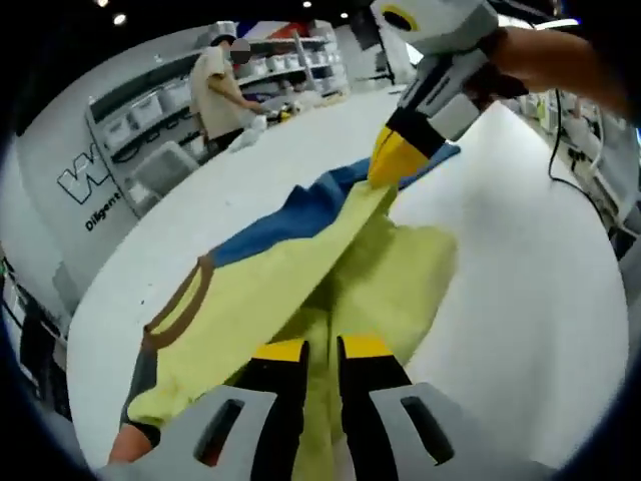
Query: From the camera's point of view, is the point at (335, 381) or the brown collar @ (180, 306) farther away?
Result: brown collar @ (180, 306)
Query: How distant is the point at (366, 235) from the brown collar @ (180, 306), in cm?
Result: 21.3
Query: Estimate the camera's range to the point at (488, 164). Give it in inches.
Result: 8.9
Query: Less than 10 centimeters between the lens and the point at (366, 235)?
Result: No
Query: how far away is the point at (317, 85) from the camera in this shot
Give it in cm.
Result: 312.6
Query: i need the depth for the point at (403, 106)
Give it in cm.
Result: 13.4
